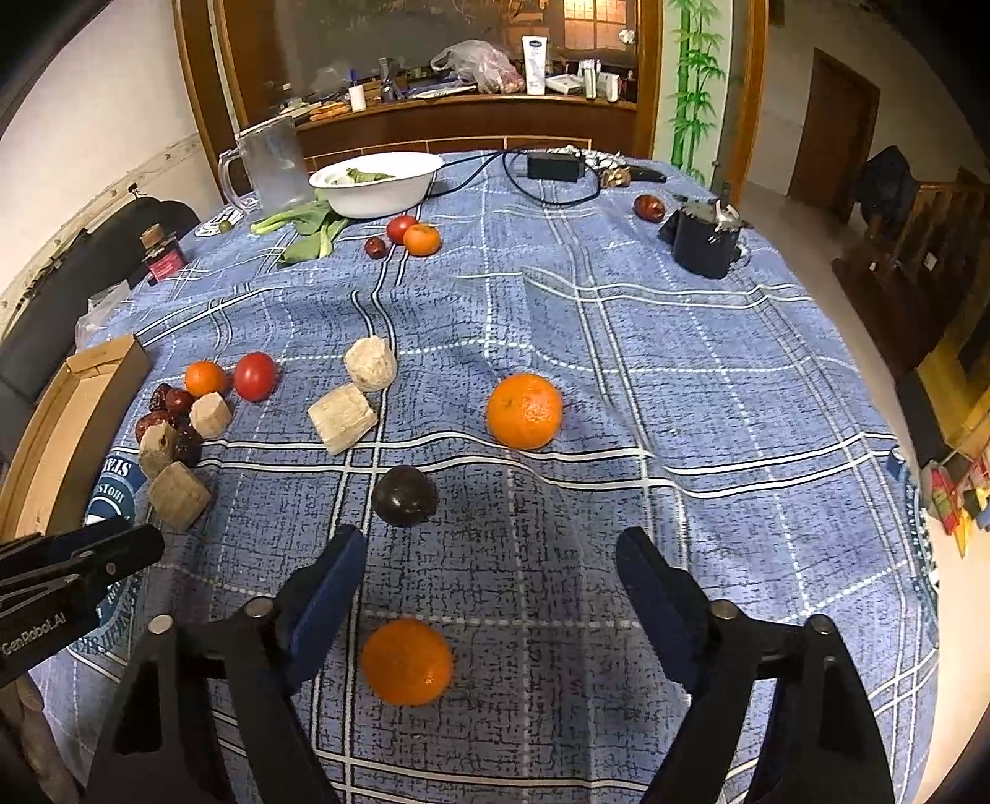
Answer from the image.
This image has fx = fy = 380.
If only the left half of the picture were kept, would the part of the blue cloth seen at (723, 425) be cropped out? -> Yes
Dragging the blue cloth seen at (723, 425) to the left in the image: away from the centre or toward the centre? -> Toward the centre
